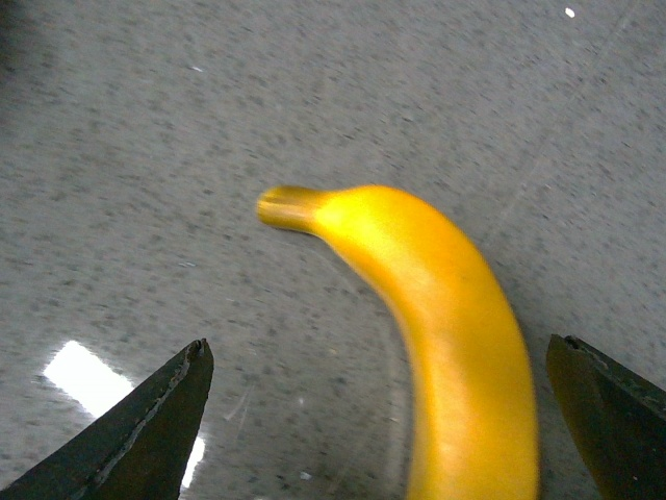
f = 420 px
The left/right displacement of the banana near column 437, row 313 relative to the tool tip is 2.4 centimetres right.
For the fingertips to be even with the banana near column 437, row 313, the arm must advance 2.8 centimetres.
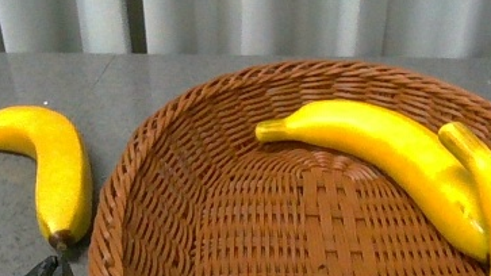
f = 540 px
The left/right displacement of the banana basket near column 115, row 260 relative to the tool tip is 5.9 centimetres left.
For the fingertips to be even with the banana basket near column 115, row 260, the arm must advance 10.5 centimetres.
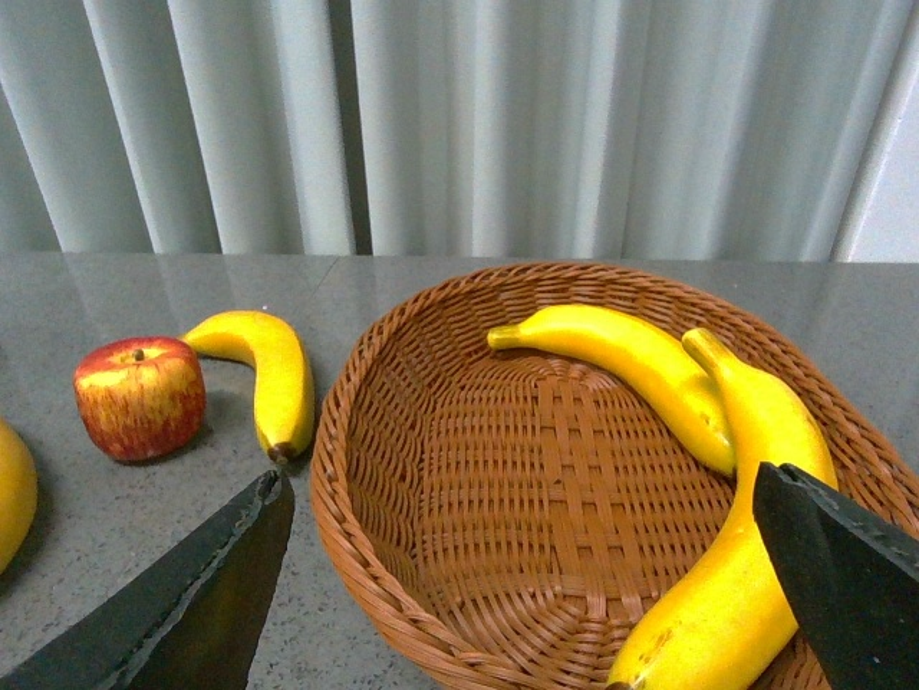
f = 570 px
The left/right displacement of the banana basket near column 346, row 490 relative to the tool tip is 5.5 centimetres left.
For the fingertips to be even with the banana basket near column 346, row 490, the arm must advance 9.8 centimetres.
